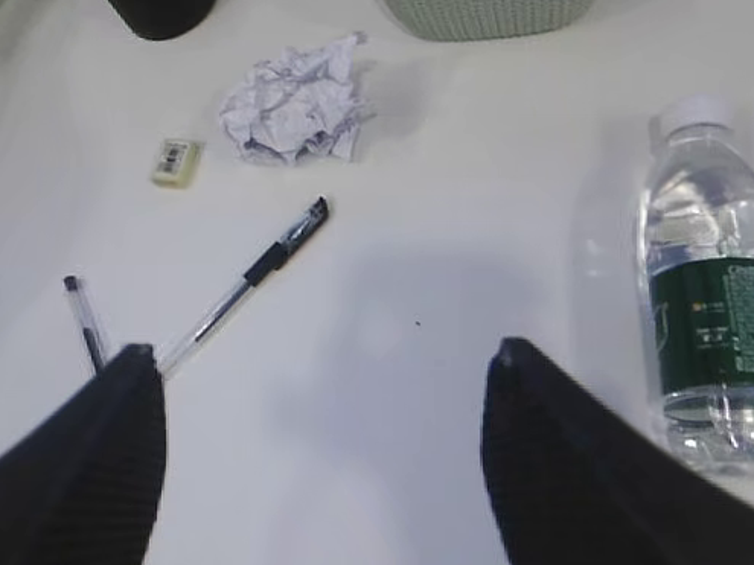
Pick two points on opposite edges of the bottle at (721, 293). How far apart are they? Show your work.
Physical span ≈ 17.6 cm
Opposite edges: (689, 97), (749, 465)
Span in the image = √((749 − 689)² + (465 − 97)²) = 373 px
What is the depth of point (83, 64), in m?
0.58
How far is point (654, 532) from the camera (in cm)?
6.9
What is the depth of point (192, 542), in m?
0.40
